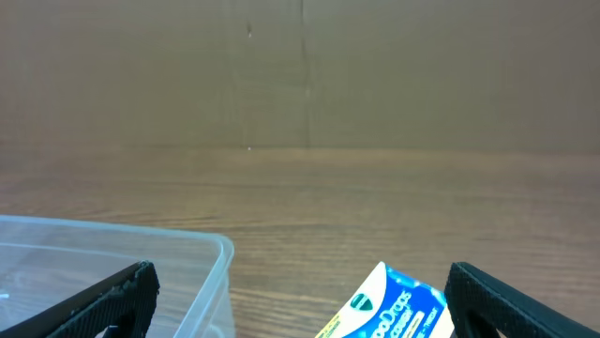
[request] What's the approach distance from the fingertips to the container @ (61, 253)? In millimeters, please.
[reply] 158 mm
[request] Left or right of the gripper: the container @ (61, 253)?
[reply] left
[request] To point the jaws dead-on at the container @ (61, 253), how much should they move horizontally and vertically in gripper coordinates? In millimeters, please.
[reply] left 230 mm, down 127 mm
